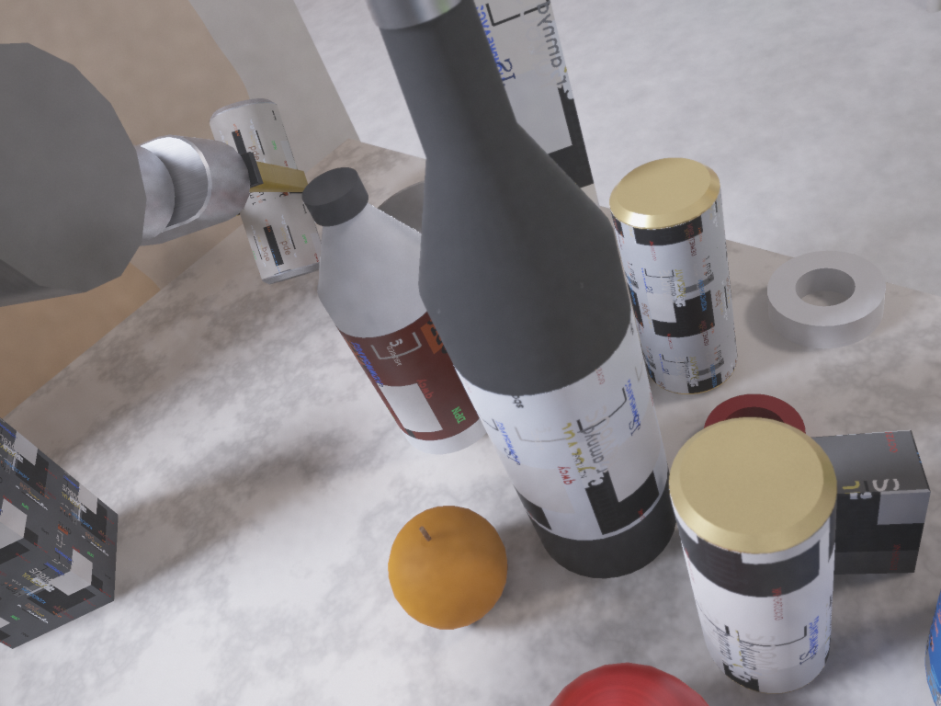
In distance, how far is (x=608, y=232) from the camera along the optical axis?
272 millimetres

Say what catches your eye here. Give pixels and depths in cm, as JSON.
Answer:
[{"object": "bottle", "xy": [388, 313], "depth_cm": 39.0}]

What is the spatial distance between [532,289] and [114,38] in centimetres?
52.9

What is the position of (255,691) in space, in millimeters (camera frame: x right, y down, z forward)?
(-115, 181, 407)

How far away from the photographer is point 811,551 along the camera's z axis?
245mm

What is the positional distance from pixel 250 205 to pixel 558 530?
35.4cm

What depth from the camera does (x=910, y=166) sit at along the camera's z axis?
138.3 centimetres

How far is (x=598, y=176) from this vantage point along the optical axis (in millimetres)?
1660

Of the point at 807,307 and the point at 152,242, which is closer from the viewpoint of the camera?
the point at 807,307

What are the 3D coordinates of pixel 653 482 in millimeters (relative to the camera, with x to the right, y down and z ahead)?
(85, 60, 352)

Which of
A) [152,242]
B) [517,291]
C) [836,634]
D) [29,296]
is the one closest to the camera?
[517,291]

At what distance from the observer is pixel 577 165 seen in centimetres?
37.0

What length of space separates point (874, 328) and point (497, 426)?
256mm

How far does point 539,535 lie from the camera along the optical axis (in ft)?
1.289

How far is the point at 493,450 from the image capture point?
0.465 m

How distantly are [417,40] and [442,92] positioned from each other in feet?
0.053

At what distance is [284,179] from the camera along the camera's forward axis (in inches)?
21.02

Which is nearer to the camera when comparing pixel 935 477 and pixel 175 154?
pixel 935 477
